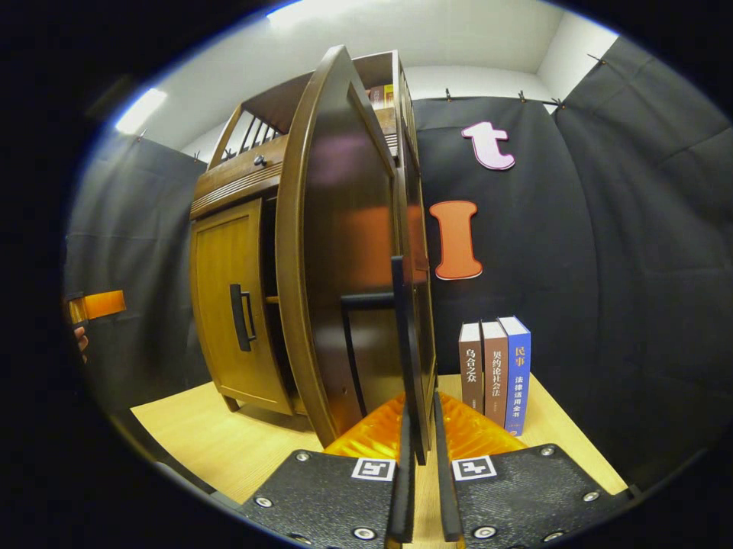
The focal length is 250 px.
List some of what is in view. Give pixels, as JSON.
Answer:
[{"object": "bench", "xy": [230, 443]}]

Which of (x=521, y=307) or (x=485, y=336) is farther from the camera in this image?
(x=521, y=307)

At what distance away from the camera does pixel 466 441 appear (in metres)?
0.071

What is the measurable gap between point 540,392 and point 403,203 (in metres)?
0.669

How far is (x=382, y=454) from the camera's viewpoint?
70 mm

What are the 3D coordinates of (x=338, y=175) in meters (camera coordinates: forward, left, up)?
(0.149, 0.021, 0.073)

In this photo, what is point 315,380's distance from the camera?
0.101 metres

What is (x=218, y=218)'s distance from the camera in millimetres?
513

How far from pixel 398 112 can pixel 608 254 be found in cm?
88.5

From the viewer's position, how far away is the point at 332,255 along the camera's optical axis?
13.8 centimetres

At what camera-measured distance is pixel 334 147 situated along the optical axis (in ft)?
0.461

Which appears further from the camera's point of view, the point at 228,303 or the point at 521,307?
the point at 521,307

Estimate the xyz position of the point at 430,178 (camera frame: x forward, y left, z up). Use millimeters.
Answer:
(854, -230, 426)

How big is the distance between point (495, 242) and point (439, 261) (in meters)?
0.217

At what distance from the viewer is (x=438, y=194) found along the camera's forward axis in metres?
0.841

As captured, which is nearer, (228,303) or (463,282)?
(228,303)

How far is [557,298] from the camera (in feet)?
2.244

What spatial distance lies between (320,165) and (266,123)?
1.026 metres
